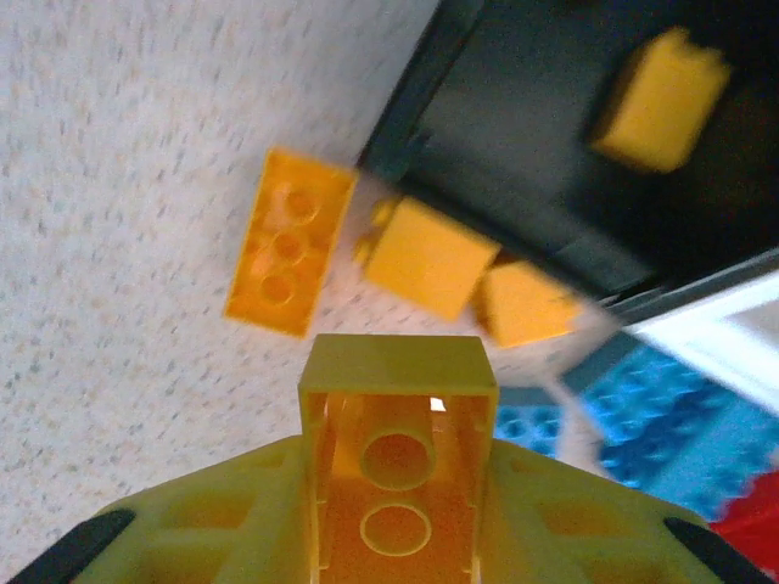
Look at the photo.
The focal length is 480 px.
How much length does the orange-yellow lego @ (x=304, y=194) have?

Looks like 2.4 inches.

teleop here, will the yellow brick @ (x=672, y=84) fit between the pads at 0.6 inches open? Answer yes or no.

No.

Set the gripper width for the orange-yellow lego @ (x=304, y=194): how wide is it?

Looks like 1.2 inches.

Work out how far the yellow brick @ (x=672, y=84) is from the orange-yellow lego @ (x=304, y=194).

That's roughly 5.5 inches.

